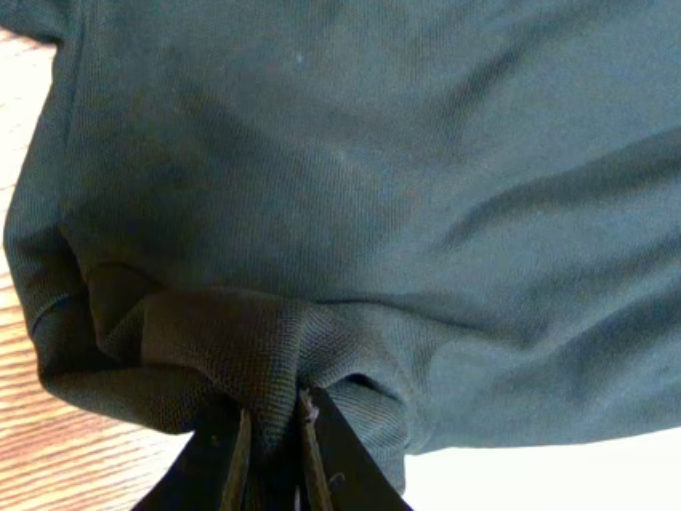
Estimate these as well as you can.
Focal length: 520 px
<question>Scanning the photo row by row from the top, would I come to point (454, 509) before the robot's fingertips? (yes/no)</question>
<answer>No.</answer>
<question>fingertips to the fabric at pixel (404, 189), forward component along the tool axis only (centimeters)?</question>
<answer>10.3 centimeters.</answer>
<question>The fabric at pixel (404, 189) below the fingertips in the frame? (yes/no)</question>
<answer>No.</answer>
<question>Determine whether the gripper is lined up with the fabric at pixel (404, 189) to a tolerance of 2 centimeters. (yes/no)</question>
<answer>no</answer>
